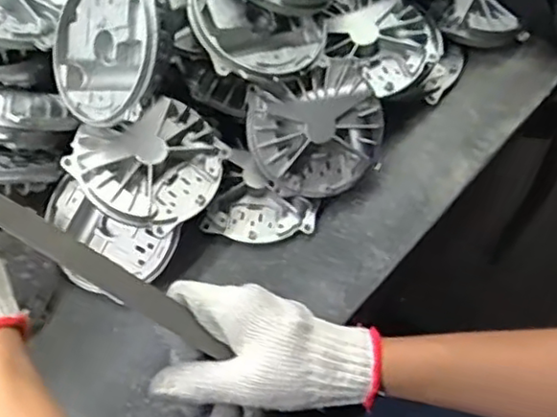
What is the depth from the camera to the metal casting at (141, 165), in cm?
49.2
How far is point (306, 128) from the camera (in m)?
0.52
